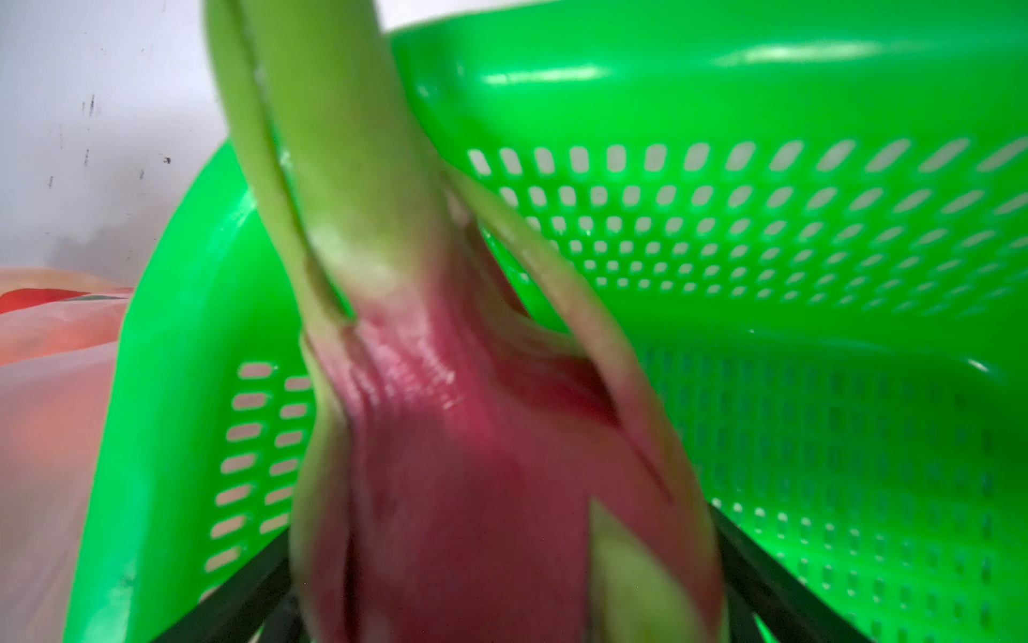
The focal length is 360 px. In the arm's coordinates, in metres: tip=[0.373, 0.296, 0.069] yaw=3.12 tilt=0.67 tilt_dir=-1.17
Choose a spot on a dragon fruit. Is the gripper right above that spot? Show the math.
Dragon fruit: pixel (415, 516)
Where the gripper would land: (553, 470)
Offset right in the image ≈ -0.004 m
Offset up in the image ≈ 0.014 m, after correcting for the viewing angle (in raw pixels, the point is below the landing spot)
Image right, in the arm's axes = (cos(yaw), sin(yaw)) = (cos(3.12), sin(3.12)) = (-1.000, 0.022)
Image up, in the arm's axes = (-sin(yaw), cos(yaw)) = (-0.022, -1.000)
Move = offset right · image right + offset up · image up = -0.004 · (-1.000, 0.022) + 0.014 · (-0.022, -1.000) = (0.004, -0.014) m
New position = tip + move = (0.373, 0.296) + (0.004, -0.014) = (0.377, 0.282) m
Distance to move = √(0.004² + (-0.014)²) = 0.015 m
Lined up (within 0.02 m)? 0.015 < 0.02, so yes
